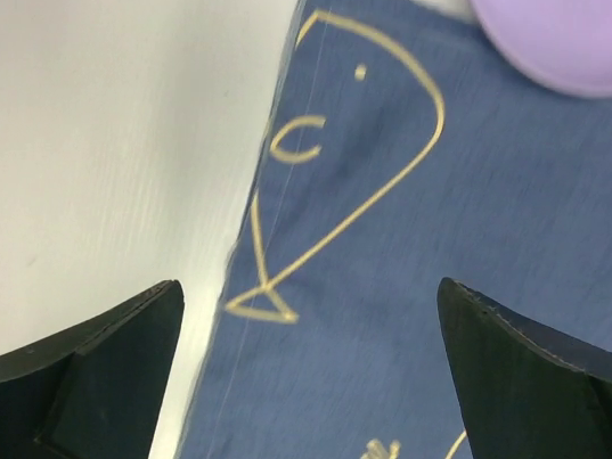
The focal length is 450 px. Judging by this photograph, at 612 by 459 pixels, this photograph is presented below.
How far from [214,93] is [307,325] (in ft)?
0.55

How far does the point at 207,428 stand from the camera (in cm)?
32.5

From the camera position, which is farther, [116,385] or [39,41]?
[39,41]

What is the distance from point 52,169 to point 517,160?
0.31 metres

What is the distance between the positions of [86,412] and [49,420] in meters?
0.01

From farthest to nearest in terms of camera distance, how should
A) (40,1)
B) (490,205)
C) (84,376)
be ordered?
(490,205) > (40,1) > (84,376)

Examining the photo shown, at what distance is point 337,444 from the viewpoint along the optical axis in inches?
13.28

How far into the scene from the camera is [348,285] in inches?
12.28

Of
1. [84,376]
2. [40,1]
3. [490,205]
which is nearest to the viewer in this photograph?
[84,376]

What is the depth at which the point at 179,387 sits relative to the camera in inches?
12.51

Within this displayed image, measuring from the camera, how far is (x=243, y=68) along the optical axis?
280mm

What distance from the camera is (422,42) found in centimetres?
28.3

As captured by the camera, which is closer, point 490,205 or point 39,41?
point 39,41

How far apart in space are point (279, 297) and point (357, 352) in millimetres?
71

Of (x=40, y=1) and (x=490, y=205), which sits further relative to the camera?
(x=490, y=205)

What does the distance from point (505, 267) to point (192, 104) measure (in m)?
0.24

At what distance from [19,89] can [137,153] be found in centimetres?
7.8

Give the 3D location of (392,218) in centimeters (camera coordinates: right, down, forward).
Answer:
(5.9, -0.8, 30.6)

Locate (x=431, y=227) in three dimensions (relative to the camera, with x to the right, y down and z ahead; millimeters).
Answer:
(87, -2, 310)

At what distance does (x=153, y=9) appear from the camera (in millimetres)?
269

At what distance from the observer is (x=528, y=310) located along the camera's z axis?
0.33 meters

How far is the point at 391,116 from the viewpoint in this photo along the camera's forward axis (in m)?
0.29

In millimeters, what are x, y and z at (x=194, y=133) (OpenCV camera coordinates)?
(-71, -61, 285)
